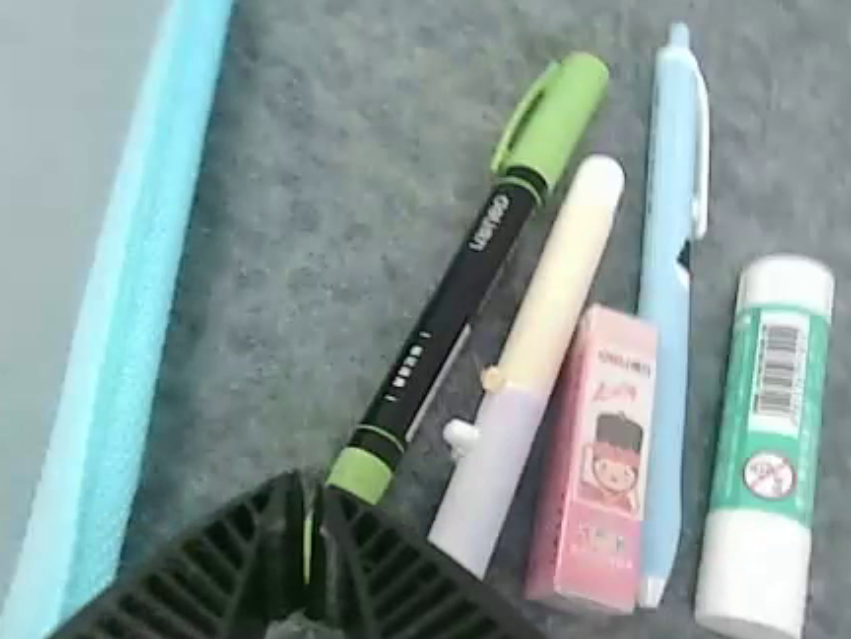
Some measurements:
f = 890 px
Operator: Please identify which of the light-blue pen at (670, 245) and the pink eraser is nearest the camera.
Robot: Weighing the light-blue pen at (670, 245) against the pink eraser for camera distance, the nearer is the pink eraser.
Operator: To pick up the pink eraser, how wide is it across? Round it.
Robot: The physical width of the pink eraser comes out to 2 cm.
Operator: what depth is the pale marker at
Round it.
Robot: Seen from the camera, the pale marker lies at a depth of 18 cm.
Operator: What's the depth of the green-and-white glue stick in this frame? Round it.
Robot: The green-and-white glue stick has a depth from the camera of 18 cm.
